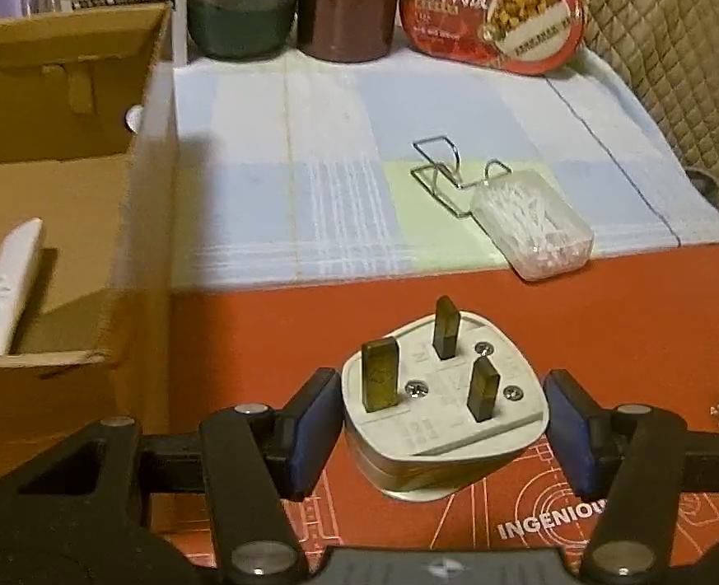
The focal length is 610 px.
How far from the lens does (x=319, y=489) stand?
0.297 m

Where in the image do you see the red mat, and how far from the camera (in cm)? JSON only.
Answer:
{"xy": [692, 334], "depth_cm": 38.2}

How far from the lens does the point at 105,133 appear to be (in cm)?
47.0

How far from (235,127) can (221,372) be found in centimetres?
27.1

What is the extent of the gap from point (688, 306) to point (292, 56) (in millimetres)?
484

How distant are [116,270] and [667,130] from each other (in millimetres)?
870

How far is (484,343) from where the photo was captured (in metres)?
0.155

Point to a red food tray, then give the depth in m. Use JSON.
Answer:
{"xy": [497, 10], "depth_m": 0.627}

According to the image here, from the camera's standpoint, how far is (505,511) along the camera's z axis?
0.951 feet

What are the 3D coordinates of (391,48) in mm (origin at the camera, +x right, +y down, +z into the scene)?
(33, -285, 682)

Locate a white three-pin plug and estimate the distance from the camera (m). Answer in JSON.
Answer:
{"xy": [444, 409], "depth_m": 0.142}

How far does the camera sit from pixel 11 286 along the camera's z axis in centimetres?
33.9

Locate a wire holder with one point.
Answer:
(447, 170)

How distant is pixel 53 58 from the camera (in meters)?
0.412

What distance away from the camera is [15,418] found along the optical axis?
19.0cm

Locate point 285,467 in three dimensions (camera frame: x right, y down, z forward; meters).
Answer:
(-0.014, 0.031, 0.106)

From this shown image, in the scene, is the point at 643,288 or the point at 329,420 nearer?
the point at 329,420

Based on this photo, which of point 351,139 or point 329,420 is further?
point 351,139

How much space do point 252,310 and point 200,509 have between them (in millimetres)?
140

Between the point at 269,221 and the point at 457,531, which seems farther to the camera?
the point at 269,221

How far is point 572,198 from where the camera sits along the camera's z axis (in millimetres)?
490
